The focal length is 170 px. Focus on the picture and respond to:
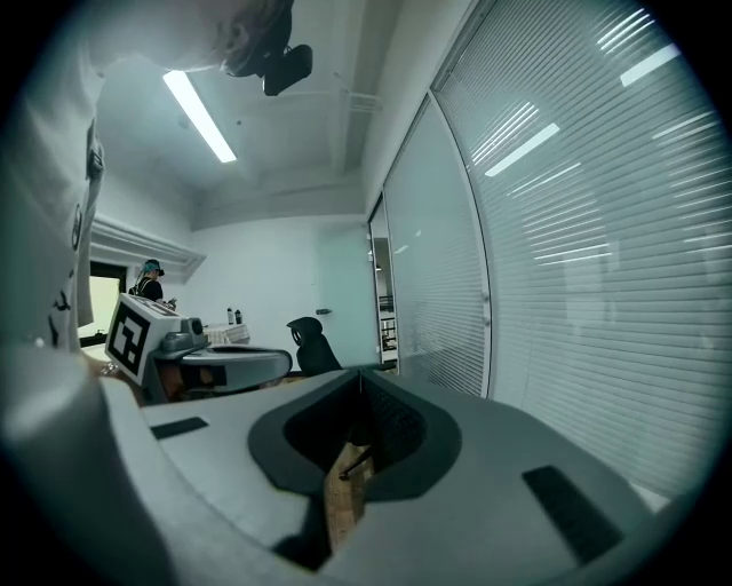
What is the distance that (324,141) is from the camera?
7.144 ft

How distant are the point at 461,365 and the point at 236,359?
0.96 metres

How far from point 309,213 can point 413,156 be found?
1982 mm

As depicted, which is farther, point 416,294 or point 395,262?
point 395,262

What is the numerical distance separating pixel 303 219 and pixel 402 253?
6.160ft

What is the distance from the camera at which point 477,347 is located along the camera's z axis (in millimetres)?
680

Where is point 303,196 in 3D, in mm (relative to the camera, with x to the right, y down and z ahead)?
(-1059, -1505, 2597)

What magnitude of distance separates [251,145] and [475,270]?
3181mm

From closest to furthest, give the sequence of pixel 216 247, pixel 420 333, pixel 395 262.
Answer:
pixel 420 333, pixel 395 262, pixel 216 247

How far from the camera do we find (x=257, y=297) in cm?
230.3

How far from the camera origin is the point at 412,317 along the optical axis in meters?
1.33

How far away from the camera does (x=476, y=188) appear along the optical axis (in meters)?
0.60

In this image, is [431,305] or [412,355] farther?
[412,355]

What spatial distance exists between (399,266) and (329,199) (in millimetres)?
1937

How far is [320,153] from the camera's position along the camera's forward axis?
2413 millimetres

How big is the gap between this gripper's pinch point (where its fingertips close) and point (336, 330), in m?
2.47

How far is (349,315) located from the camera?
2.52 meters

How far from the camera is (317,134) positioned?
2.02m

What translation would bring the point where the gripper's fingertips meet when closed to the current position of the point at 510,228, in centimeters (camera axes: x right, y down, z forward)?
(51.2, -25.7, 38.0)

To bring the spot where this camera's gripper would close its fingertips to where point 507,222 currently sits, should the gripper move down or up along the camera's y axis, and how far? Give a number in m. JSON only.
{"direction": "up", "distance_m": 0.281}

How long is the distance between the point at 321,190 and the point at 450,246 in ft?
8.55

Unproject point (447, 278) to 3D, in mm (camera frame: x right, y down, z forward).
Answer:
(436, -41, 881)

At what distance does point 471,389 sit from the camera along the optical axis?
0.69 meters

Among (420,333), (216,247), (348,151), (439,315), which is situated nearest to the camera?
(439,315)

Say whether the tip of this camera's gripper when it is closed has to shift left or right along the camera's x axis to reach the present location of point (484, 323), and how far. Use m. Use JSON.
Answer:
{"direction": "right", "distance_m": 0.490}

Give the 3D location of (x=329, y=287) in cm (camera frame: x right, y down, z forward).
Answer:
(-54.9, 2.2, 251.0)

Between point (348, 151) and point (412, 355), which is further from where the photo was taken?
point (348, 151)
